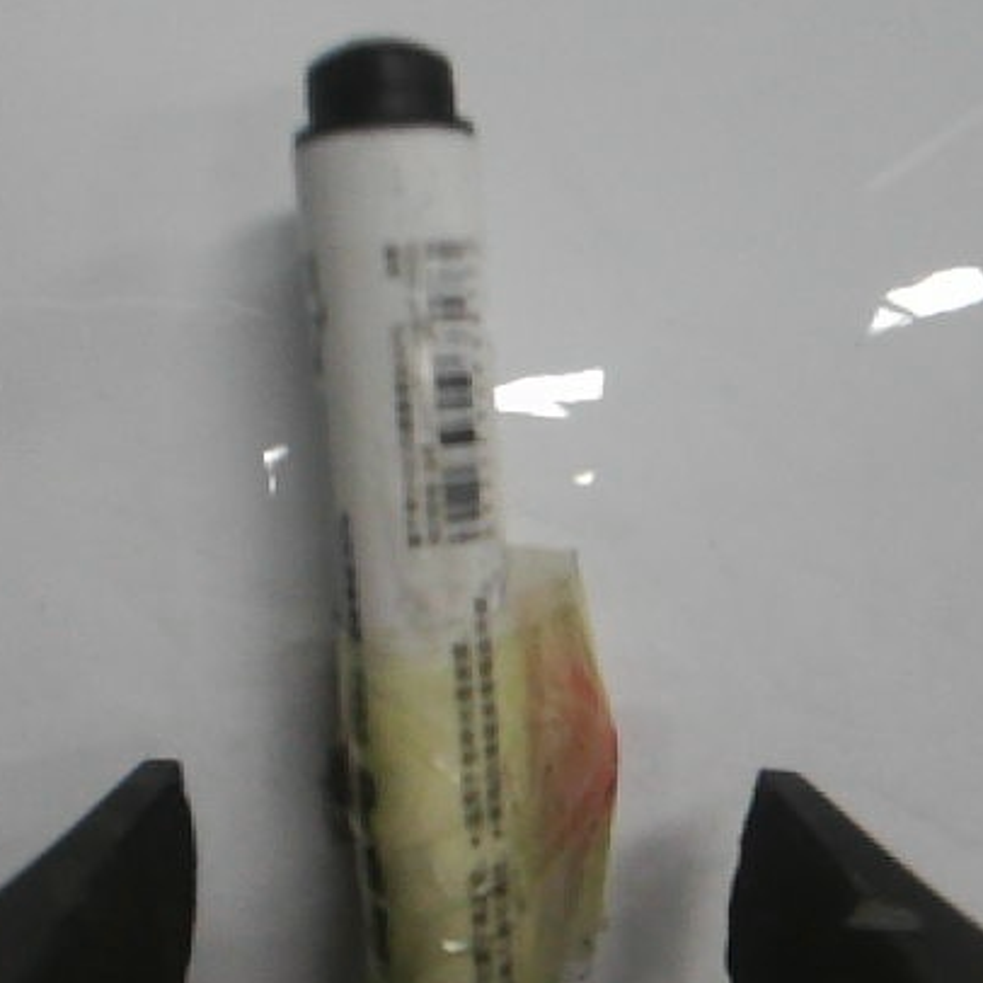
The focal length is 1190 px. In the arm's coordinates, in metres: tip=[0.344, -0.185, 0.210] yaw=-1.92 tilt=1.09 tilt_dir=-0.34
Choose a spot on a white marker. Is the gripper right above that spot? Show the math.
White marker: pixel (422, 415)
Going straight down, the gripper lands at: (464, 850)
Gap right in the picture: about -0.005 m
Gap up in the picture: about 0.020 m
Picture right, in the arm's axes = (cos(yaw), sin(yaw)) = (cos(-1.92), sin(-1.92)) = (-0.342, -0.940)
Picture up, in the arm's axes = (-sin(yaw), cos(yaw)) = (0.940, -0.342)
Move = gap right * picture right + gap up * picture up = -0.005 * (-0.342, -0.940) + 0.020 * (0.940, -0.342) = (0.021, -0.002) m
Goal = tip + move = (0.344, -0.185) + (0.021, -0.002) = (0.365, -0.187) m
Distance to move = sqrt(0.021^2 + (-0.002)^2) = 0.021 m
Lined up (within 0.02 m)? 0.021 >= 0.02, so no
